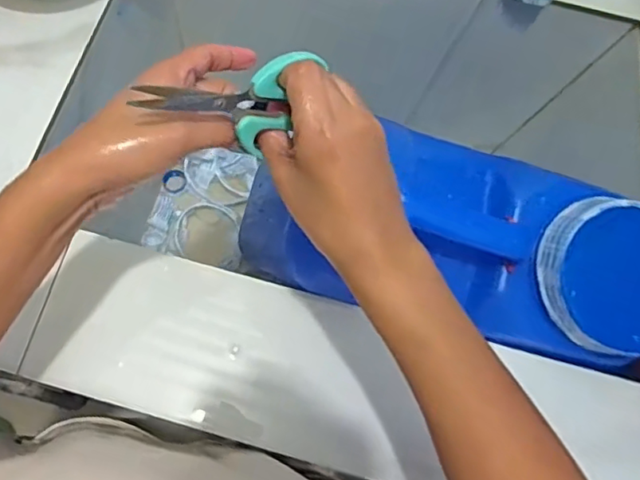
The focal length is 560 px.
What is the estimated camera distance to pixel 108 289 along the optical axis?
484mm

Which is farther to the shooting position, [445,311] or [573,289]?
[573,289]

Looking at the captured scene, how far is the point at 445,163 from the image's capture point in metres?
0.539

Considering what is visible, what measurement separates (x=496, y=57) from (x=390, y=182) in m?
0.515

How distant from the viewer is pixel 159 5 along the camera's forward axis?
0.725 meters

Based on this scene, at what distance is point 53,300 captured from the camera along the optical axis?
0.474 m

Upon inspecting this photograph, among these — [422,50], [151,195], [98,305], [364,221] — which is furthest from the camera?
[151,195]

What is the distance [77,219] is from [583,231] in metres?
0.382

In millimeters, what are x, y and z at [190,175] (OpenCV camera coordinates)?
(-224, -112, 941)

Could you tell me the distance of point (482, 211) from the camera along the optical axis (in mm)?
525

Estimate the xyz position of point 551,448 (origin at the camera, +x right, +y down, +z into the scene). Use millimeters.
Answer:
(122, 109, 352)

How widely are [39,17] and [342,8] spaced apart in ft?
1.298

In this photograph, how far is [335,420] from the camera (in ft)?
1.638

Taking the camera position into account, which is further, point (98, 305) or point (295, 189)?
point (98, 305)

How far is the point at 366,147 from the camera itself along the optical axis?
310mm

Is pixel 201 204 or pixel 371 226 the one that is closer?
pixel 371 226

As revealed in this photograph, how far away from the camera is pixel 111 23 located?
0.593 m

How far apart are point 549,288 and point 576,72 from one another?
1.346ft

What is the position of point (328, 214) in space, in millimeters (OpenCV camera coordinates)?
(3, -15, 319)

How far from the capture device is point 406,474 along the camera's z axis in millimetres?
497

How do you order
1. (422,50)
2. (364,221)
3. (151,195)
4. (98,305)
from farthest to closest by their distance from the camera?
(151,195), (422,50), (98,305), (364,221)

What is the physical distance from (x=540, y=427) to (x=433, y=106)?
576mm

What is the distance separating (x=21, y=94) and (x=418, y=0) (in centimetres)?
49.5
